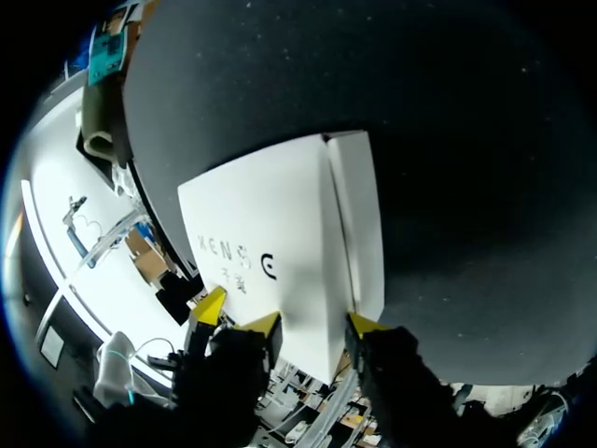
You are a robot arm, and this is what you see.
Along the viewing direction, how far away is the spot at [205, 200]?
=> ~140 millimeters.
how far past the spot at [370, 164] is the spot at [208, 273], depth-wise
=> ~98 millimeters.
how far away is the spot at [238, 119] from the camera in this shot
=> ~125 millimeters.
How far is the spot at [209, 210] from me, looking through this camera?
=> ~139 millimeters.
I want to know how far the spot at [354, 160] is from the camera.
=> ~80 millimeters.
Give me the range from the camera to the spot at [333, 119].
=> ~92 millimeters.
